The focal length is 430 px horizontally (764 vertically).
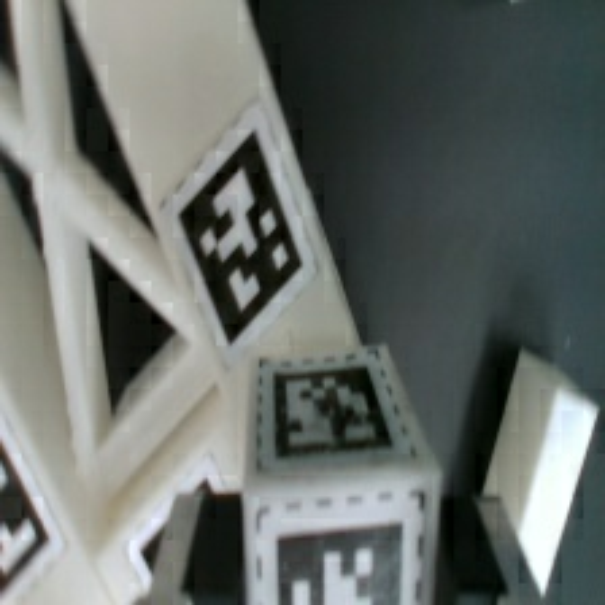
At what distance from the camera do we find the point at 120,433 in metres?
0.115

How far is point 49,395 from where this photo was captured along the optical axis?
11.4 cm

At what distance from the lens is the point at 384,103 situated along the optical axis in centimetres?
19.0

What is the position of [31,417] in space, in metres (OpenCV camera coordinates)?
(-0.069, 0.017, 0.107)

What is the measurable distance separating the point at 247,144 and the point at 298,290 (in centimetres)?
2.3

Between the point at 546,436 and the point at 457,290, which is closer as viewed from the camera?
the point at 546,436

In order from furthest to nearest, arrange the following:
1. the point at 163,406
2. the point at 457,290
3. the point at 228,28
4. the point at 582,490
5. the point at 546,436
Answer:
1. the point at 582,490
2. the point at 457,290
3. the point at 546,436
4. the point at 163,406
5. the point at 228,28

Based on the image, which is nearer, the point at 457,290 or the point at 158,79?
the point at 158,79

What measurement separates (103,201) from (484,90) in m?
0.160

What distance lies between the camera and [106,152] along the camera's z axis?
185mm

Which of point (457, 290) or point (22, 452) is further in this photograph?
point (457, 290)

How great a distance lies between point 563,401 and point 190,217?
0.165 meters

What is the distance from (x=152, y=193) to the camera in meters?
0.097

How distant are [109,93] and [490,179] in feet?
0.544

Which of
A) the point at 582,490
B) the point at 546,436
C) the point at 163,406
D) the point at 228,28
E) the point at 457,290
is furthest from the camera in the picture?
the point at 582,490

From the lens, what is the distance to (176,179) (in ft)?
0.317

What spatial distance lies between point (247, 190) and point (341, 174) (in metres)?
0.101

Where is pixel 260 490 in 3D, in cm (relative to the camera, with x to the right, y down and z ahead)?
(-0.7, 1.7, 6.6)

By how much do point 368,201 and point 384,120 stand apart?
0.021 meters

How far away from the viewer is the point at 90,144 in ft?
0.603

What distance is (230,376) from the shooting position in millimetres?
105

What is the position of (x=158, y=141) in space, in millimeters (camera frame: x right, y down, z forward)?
(-33, -19, 95)

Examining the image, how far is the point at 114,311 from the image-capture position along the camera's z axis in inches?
7.65
